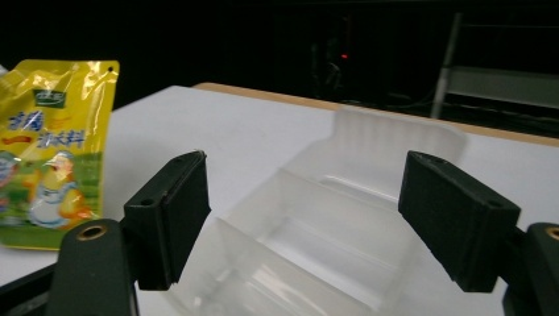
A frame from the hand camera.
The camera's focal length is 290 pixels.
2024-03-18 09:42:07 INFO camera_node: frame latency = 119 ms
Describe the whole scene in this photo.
A translucent plastic tray with compartments sits on a white tabletop between two black gripper fingers. A yellow printed pouch stands at the left, partly cut off by the edge of the photo. The background behind the table is dark, with a small red light.

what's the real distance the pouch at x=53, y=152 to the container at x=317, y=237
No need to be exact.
~11 in.

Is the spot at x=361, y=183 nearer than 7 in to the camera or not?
No.

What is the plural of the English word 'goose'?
Geese

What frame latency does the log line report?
119 ms

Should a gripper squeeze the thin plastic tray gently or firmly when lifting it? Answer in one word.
Gently

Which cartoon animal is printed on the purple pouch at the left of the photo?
A chicken, but the pouch is yellow

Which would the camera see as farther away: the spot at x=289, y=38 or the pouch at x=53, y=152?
The spot at x=289, y=38.

